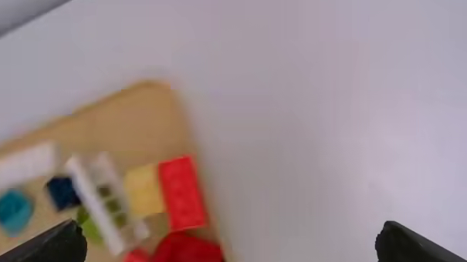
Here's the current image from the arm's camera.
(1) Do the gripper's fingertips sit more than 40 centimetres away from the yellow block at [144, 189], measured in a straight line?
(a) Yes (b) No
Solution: (b) No
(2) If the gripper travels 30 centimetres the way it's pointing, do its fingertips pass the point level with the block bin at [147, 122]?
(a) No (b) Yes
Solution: (b) Yes
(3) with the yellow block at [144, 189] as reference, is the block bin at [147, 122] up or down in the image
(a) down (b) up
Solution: (b) up
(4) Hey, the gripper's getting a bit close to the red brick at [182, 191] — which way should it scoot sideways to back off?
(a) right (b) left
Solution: (a) right
